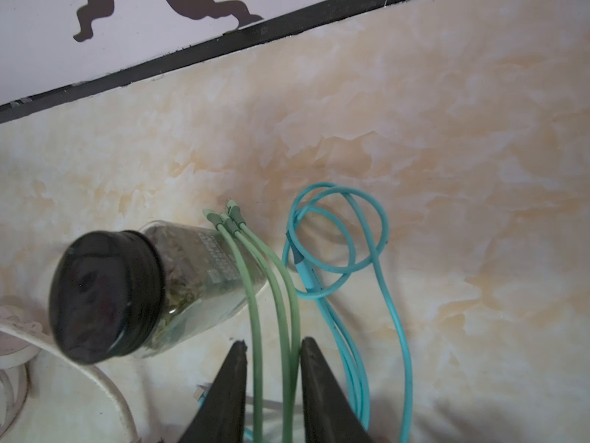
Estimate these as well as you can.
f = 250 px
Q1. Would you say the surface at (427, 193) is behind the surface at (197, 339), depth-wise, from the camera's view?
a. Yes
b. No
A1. b.

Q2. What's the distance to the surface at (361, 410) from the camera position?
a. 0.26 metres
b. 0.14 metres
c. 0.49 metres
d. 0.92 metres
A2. b.

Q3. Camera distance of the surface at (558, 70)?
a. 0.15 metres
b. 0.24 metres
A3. a.

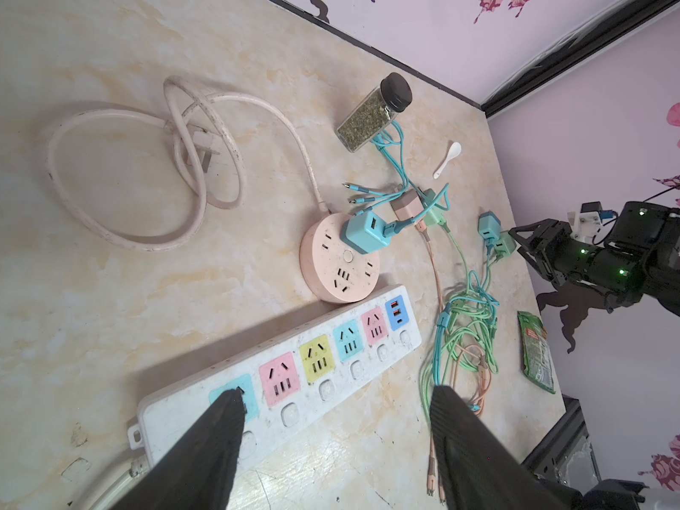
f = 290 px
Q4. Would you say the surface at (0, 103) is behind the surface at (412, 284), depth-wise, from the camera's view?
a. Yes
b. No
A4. b.

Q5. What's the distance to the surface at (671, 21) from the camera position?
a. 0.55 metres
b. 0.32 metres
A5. a.

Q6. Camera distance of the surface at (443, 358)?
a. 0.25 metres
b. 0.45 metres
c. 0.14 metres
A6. b.

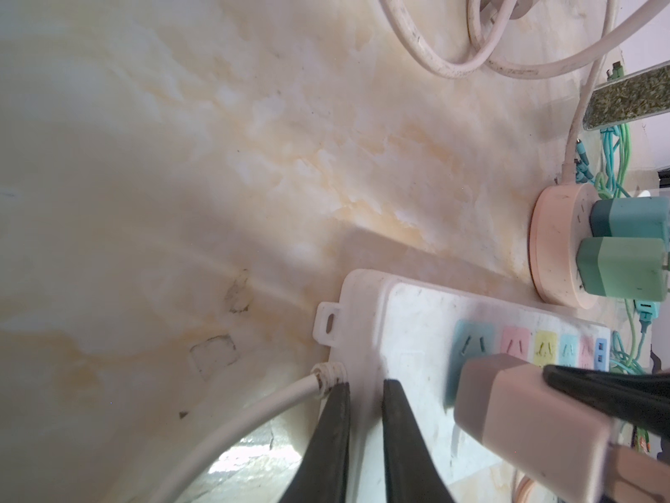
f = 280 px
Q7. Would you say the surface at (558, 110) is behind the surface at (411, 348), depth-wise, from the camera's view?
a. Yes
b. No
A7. a.

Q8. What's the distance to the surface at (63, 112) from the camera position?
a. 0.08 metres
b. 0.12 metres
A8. a.

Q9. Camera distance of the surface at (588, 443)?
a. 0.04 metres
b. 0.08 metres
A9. b.

